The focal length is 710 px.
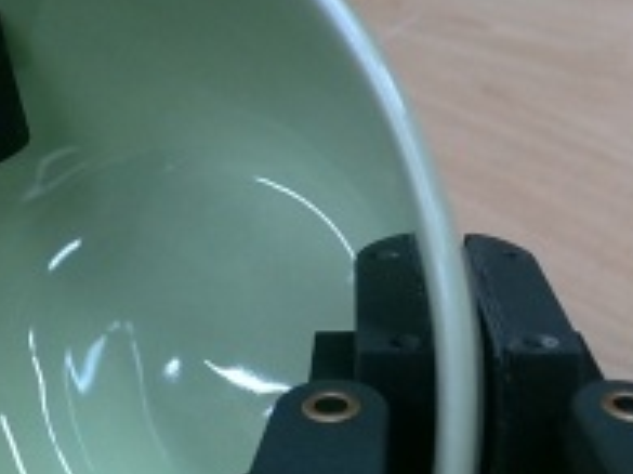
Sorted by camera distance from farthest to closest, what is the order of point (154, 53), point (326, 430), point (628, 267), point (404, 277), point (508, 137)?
1. point (508, 137)
2. point (628, 267)
3. point (154, 53)
4. point (404, 277)
5. point (326, 430)

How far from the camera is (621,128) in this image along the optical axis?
12.52 inches

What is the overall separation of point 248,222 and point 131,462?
6.2 cm

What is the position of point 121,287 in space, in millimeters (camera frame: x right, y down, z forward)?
(-42, 11, 160)

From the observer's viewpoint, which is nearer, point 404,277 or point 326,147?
point 404,277

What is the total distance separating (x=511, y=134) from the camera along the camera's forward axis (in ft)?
1.095

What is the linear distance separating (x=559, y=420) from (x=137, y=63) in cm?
8.6

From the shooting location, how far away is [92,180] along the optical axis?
5.88 inches

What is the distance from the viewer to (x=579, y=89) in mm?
348

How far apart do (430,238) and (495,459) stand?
0.080ft

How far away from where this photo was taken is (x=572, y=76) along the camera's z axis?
357 millimetres

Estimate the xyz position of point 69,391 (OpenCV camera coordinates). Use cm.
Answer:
(-5.4, 3.4, 16.0)

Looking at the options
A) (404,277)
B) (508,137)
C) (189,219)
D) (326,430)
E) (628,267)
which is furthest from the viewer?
(508,137)

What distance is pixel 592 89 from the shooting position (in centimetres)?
34.5

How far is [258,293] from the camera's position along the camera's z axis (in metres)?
0.152

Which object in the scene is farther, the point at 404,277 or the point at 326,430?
the point at 404,277

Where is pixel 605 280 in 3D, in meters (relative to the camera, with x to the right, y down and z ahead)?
(0.110, 0.017, 0.258)

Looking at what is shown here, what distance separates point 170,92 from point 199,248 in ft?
0.128

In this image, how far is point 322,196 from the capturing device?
0.128 meters

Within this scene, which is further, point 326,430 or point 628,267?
point 628,267

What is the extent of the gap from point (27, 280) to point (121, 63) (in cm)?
6.0

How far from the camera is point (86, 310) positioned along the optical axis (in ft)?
0.531

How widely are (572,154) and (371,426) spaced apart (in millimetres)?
278
